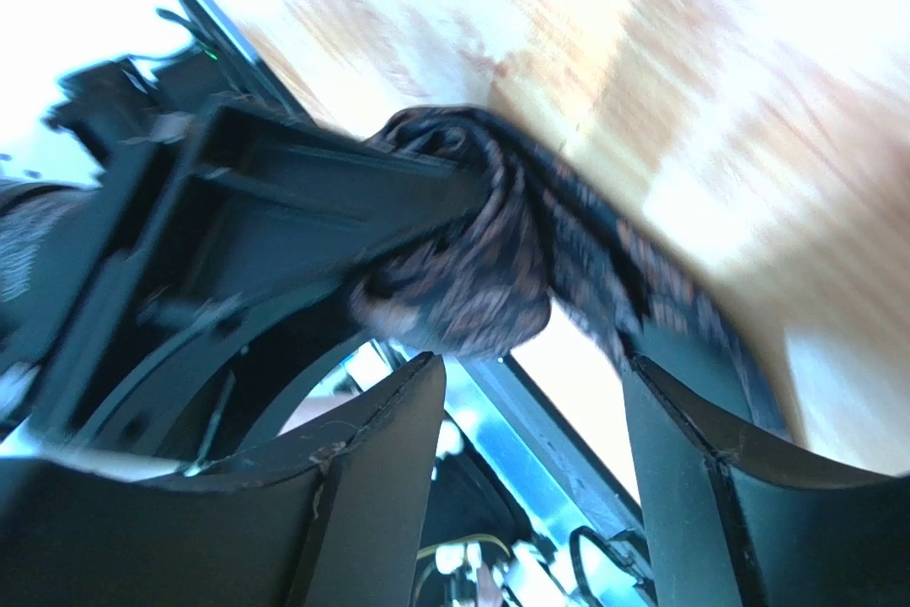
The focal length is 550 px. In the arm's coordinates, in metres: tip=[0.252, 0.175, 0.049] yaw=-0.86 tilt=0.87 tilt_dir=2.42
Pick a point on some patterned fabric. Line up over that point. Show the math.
Patterned fabric: pixel (455, 298)
Going straight down, the gripper lands at: (614, 299)
Gap right in the image ≈ -0.026 m
Gap up in the image ≈ 0.008 m
Image right, in the arm's axes = (cos(yaw), sin(yaw)) = (cos(-0.86), sin(-0.86)) = (0.652, -0.758)
Image up, in the arm's axes = (-sin(yaw), cos(yaw)) = (0.758, 0.652)
Move = gap right * image right + gap up * image up = -0.026 * (0.652, -0.758) + 0.008 * (0.758, 0.652) = (-0.011, 0.025) m
Goal = tip + move = (0.252, 0.175) + (-0.011, 0.025) = (0.241, 0.200) m
Distance to move = sqrt((-0.011)^2 + 0.025^2) = 0.027 m
Lined up to begin with (within 0.02 m)? 0.027 >= 0.02, so no
